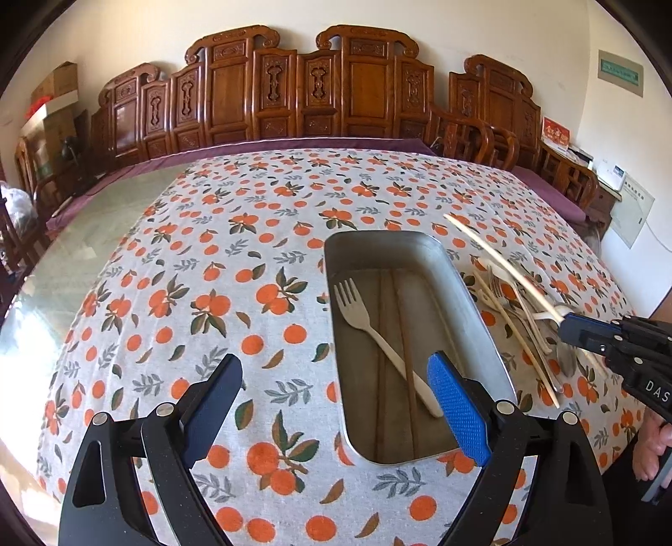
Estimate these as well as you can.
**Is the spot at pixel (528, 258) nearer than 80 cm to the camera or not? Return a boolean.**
True

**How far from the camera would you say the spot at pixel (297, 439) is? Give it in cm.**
16.7 cm.

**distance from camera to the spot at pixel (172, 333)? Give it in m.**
0.223 m.

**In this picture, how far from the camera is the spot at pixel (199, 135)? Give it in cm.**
106.0 cm.

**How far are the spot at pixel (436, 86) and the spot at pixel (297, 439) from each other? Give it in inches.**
61.8 in.

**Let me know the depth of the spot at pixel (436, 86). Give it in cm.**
100.9 cm.

